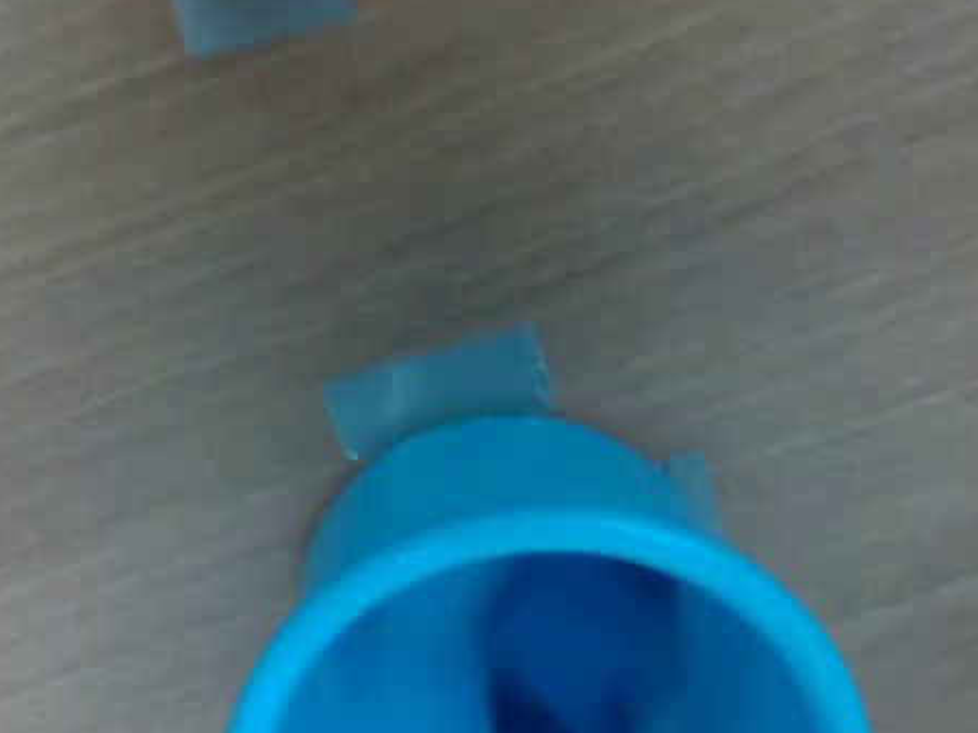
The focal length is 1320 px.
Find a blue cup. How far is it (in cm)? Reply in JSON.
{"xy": [365, 692], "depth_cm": 27.0}
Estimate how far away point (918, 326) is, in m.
0.26
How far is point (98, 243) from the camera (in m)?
0.25
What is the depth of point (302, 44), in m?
0.24
